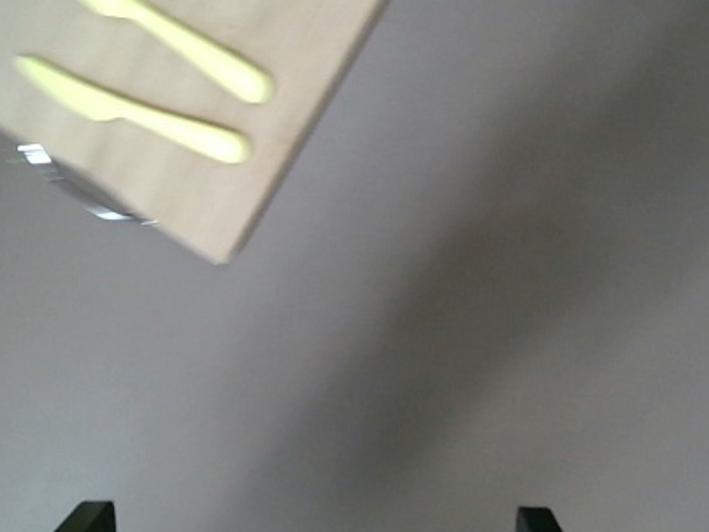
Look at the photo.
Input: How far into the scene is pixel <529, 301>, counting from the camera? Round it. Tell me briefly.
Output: 50 cm or so.
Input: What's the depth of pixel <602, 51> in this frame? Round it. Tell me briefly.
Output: About 43 cm.
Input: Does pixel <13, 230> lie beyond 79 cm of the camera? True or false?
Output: false
